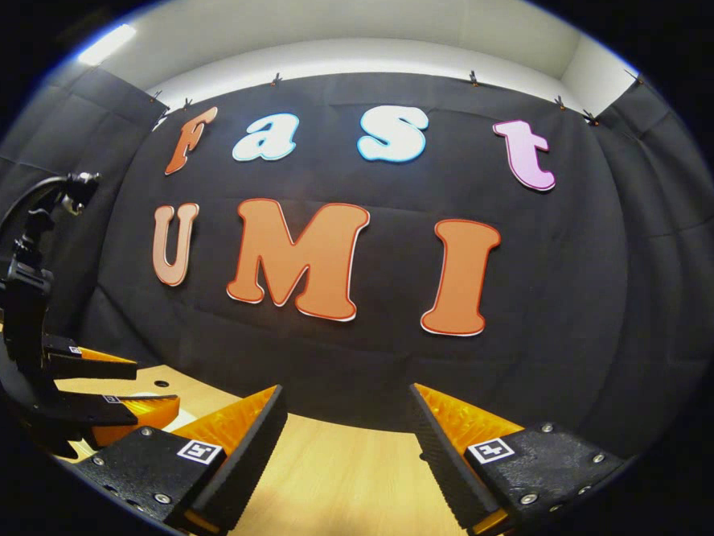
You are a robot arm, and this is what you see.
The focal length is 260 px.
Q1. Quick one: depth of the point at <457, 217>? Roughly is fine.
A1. 57 cm

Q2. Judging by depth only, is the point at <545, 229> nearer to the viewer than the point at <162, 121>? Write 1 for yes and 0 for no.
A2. 1

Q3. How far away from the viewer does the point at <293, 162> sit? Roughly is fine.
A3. 66 cm

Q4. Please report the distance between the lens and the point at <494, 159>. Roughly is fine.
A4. 56 cm

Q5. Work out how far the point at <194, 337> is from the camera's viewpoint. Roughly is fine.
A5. 66 cm

